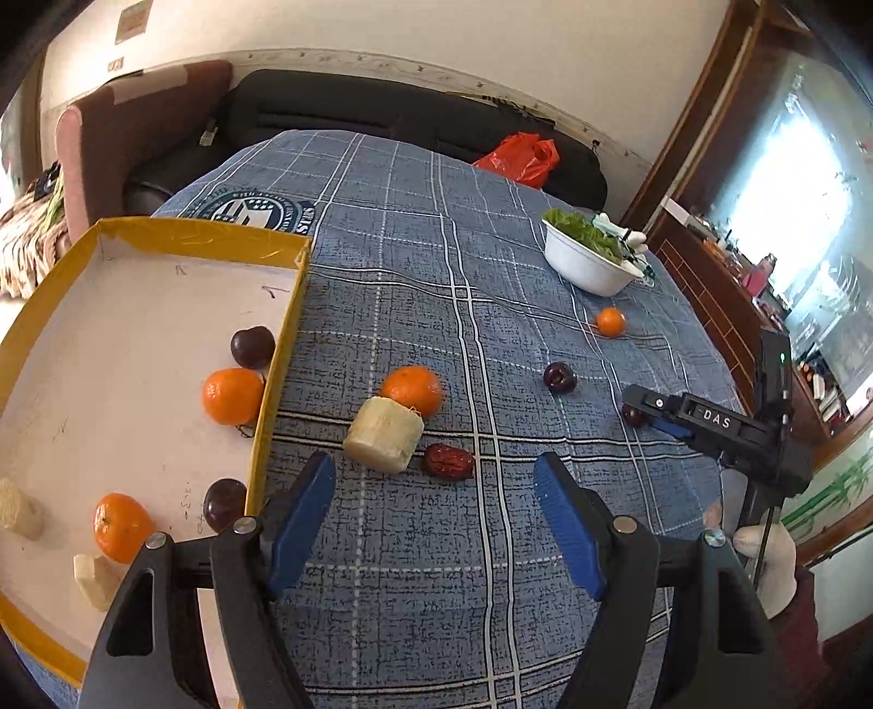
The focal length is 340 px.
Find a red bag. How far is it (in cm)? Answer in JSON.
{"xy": [525, 158], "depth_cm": 92.0}
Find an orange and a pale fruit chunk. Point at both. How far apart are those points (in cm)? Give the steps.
Orange: at (413, 387), depth ≈ 19.2 cm
Pale fruit chunk: at (383, 437), depth ≈ 16.5 cm
Offset across the image ≈ 2.7 cm
Depth offset = 19.2 - 16.5 = 2.7 cm
Straight-line distance = √(offset across the image² + depth offset²) = √(2.7² + 2.7²) = 3.8 cm
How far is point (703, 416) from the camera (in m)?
0.171
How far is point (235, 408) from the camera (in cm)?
14.9
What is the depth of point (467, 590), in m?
0.150
